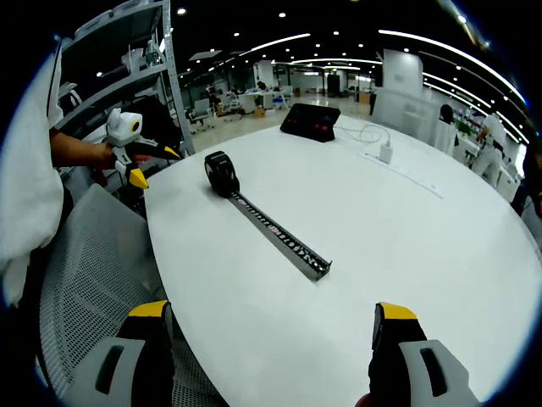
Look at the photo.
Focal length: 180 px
Tell me how far into the scene the spot at pixel [372, 322] sits, measured from the camera.
A: 0.272 meters
B: 0.160 meters
C: 0.464 meters

B: 0.160 meters

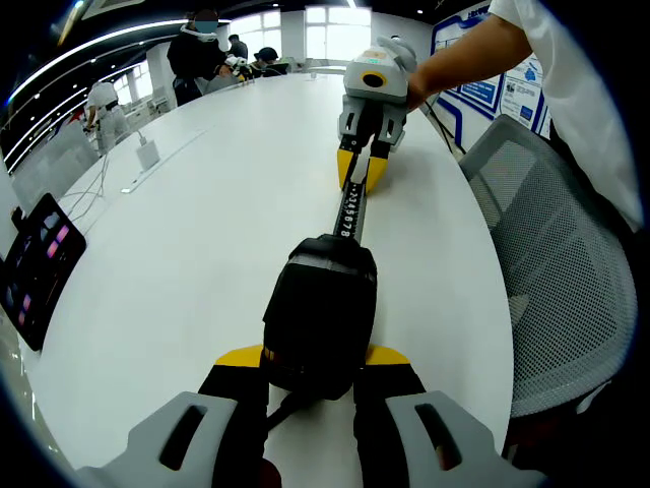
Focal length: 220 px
Tell me how far into the scene the spot at pixel [203, 301] sits, measured from the camera.
A: 0.401 meters
B: 0.254 meters
C: 0.631 meters
D: 0.161 meters

D: 0.161 meters

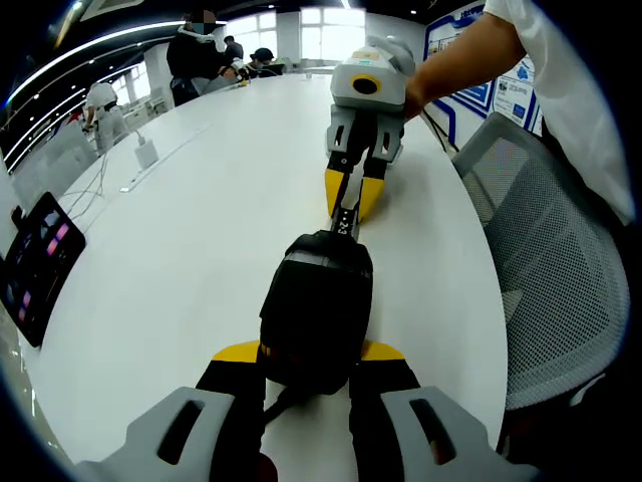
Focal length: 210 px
Tell me how far into the scene the spot at pixel [146, 211] sits, measured from the camera.
A: 0.120 meters
B: 0.236 meters

B: 0.236 meters

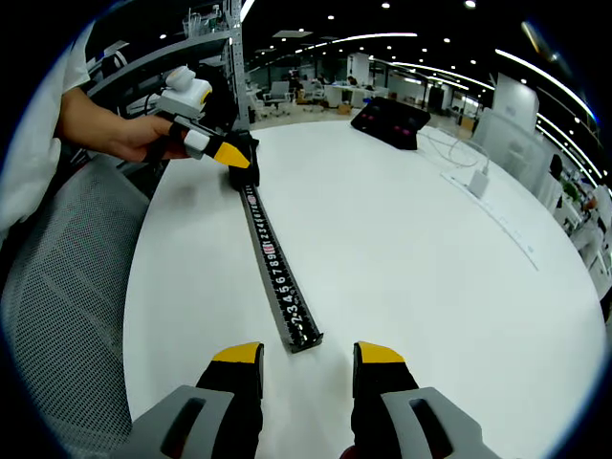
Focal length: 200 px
Tell me how far into the scene the spot at pixel [278, 84] sits, measured from the camera.
A: 3.340 meters
B: 2.381 meters

A: 3.340 meters

